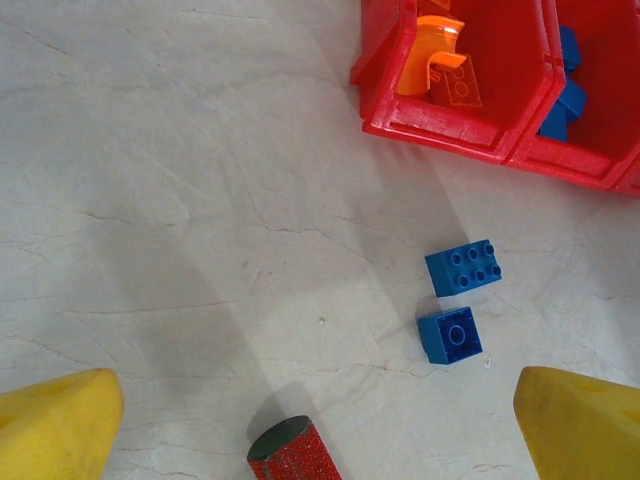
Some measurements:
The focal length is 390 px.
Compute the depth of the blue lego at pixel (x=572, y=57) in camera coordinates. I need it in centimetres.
Around 36 cm.
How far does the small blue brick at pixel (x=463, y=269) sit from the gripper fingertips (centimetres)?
21 cm.
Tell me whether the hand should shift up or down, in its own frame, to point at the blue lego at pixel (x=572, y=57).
In the gripper frame, the vertical direction toward the blue lego at pixel (x=572, y=57) is up.
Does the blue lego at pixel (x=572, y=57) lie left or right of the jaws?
Easy: right.
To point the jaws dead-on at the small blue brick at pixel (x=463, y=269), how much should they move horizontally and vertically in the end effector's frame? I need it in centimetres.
The gripper should go 11 cm right and 7 cm down.
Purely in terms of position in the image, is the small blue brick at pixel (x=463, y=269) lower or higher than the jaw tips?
In the image, the small blue brick at pixel (x=463, y=269) appears higher than the jaw tips.
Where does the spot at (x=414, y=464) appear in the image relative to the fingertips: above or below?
The spot at (x=414, y=464) appears below the fingertips in the image.
